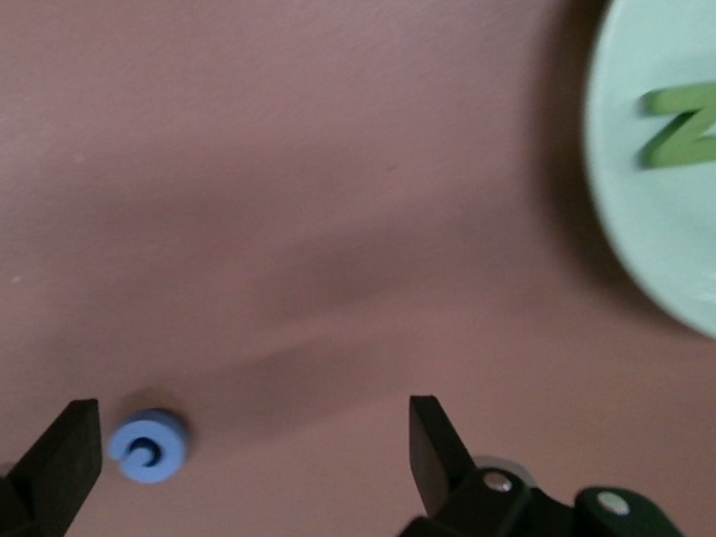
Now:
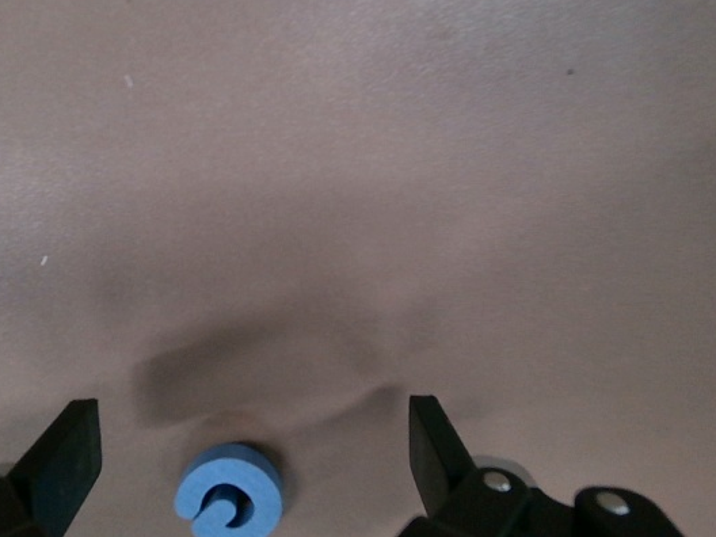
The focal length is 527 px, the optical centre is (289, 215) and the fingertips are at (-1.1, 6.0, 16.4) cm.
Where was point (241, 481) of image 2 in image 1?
[156, 436]
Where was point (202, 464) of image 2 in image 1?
[129, 423]
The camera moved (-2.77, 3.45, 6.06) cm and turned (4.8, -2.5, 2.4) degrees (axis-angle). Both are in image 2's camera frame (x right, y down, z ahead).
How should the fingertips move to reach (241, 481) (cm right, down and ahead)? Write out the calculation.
Match in image 1: (156, 436)
Lens distortion: small
Without the rotation = (156, 436) rotated by (-4.8, 2.5, -2.4) degrees = (186, 493)
Shift in x = 186 − 241 = -55 px
Pixels from centre = 186 − 289 = -103 px
Depth = (focal length × move right − pixels from centre × move ahead) / shift = (527 × (-2.77) − (-103) × 6.06) / (-55) = (-1459.79 − (-624.18)) / (-55) = -835.61 / (-55) = 15.2 cm
Right of the camera = (x − centre x) × depth / focal length = (241 − 289) × 15.2 / 527 = -1.4 cm
Down from the camera = (y − centre y) × depth / focal length = (481 − 215) × 15.2 / 527 = 7.7 cm
From the fingertips = (right, down, depth) − fingertips = (-1.4, 7.7, 15.2) − (-1.1, 6.0, 16.4) = (-0.3, 1.7, -1.2) cm
If I closed now, would that point be between the fingertips? maybe
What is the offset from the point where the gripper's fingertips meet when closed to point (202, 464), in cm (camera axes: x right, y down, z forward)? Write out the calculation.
Match in image 1: (129, 423)
Lens distortion: small
Without the rotation = (129, 423) rotated by (-4.8, 2.5, -2.4) degrees = (158, 479)
Shift in x = 158 − 202 = -44 px
Pixels from centre = 158 − 289 = -131 px
Depth = (focal length × move right − pixels from centre × move ahead) / shift = (527 × (-2.77) − (-131) × 6.06) / (-44) = (-1459.79 − (-793.86)) / (-44) = -665.93 / (-44) = 15.1 cm
Right of the camera = (x − centre x) × depth / focal length = (202 − 289) × 15.1 / 527 = -2.5 cm
Down from the camera = (y − centre y) × depth / focal length = (464 − 215) × 15.1 / 527 = 7.1 cm
From the fingertips = (right, down, depth) − fingertips = (-2.5, 7.1, 15.1) − (-1.1, 6.0, 16.4) = (-1.4, 1.1, -1.3) cm
If I closed now, would that point be between the fingertips? maybe
